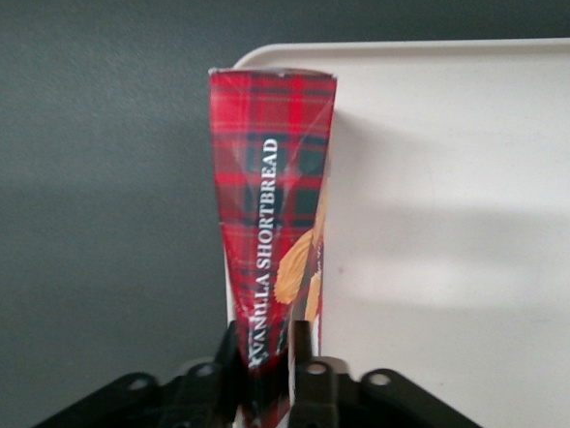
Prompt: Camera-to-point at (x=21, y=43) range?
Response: 22.1 centimetres

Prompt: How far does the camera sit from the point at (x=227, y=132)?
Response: 11.1 centimetres

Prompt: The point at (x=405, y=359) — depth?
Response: 23.2 centimetres

